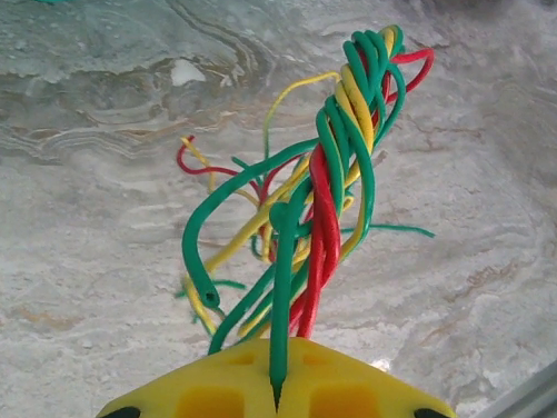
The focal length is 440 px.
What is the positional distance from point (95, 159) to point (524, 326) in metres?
0.337

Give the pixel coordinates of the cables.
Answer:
[345,143]

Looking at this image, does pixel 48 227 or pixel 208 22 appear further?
pixel 208 22

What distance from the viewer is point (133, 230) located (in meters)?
0.256

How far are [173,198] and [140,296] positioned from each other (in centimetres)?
6.1

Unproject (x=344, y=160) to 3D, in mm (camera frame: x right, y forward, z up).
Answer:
(14, 97, 11)

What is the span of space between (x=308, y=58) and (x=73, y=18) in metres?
0.158

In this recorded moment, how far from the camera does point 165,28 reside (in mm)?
281

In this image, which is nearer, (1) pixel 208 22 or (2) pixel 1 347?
(2) pixel 1 347

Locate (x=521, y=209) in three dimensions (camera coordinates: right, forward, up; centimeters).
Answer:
(20.2, 36.4, 0.0)

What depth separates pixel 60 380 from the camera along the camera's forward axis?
0.231 m

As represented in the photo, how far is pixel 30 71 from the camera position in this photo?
9.79 inches

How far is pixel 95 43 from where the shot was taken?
264 mm

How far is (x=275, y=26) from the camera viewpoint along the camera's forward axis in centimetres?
31.0

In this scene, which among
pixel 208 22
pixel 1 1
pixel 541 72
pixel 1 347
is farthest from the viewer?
pixel 541 72

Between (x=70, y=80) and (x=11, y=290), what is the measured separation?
0.125 meters

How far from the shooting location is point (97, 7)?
0.879 feet

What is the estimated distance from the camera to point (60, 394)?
9.05 inches
